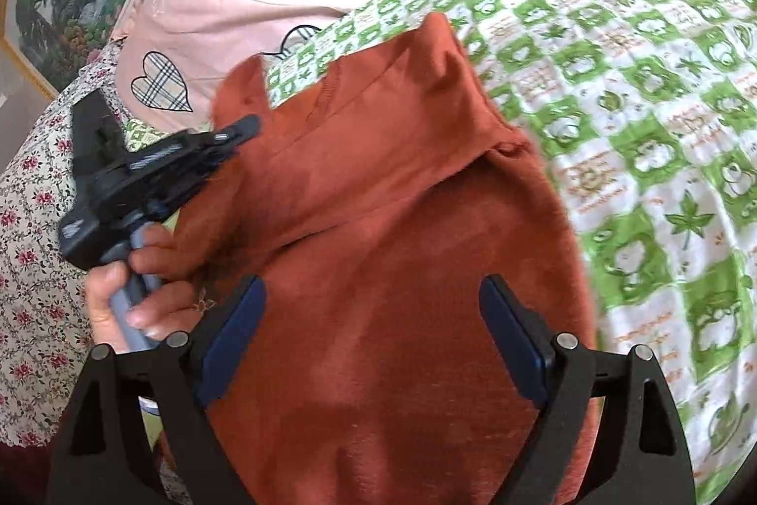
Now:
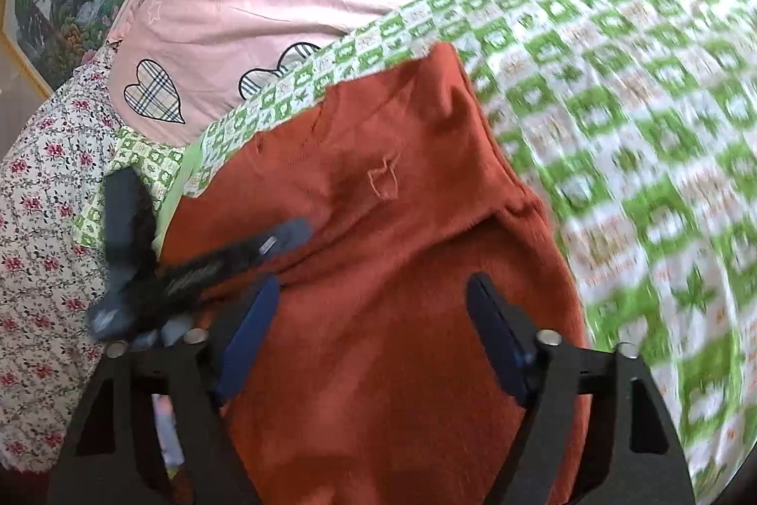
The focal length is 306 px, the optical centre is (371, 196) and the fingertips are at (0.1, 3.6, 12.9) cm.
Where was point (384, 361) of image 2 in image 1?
[385, 305]
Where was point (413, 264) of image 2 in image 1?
[412, 210]
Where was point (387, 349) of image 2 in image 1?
[389, 293]
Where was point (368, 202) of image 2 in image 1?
[368, 161]
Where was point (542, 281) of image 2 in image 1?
[535, 214]
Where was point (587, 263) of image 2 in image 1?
[578, 194]
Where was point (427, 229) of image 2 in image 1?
[423, 176]
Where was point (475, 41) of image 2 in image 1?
[466, 10]
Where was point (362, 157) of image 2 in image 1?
[363, 123]
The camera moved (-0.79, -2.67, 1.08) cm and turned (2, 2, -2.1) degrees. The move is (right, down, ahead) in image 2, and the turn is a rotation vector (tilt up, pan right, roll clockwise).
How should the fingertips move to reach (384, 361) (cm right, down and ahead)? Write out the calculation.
In image 1: (385, 305)
Lens distortion: too large to triangulate
Estimated depth ≈ 17.0 cm
Right of the camera ≈ 0.8 cm
Down from the camera ≈ 10.3 cm
Offset = (right, down, depth) − fingertips = (0.8, 10.3, 17.0) − (0.1, 3.6, 12.9) = (0.7, 6.7, 4.1) cm
Between the fingers? no
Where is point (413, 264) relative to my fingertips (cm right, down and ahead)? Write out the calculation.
In image 1: (412, 210)
Lens distortion: small
With the camera's turn undone = (412, 210) rotated by (-2, -2, 2.1) degrees = (401, 222)
Parallax in y = 222 − 264 = -42 px
Pixels from centre = 222 − 196 = 26 px
Depth = (focal length × move down − pixels from centre × move ahead) ÷ parallax = (306 × (-2.67) − 26 × 1.08) ÷ (-42) = (-817.02 − 28.08) ÷ (-42) = -845.1 ÷ (-42) = 20.1 cm
Right of the camera = (x − centre x) × depth ÷ focal length = (413 − 371) × 20.1 ÷ 306 = 2.8 cm
Down from the camera = (y − centre y) × depth ÷ focal length = (264 − 196) × 20.1 ÷ 306 = 4.5 cm
Offset = (right, down, depth) − fingertips = (2.8, 4.5, 20.1) − (0.1, 3.6, 12.9) = (2.7, 0.9, 7.2) cm
Between the fingers? no
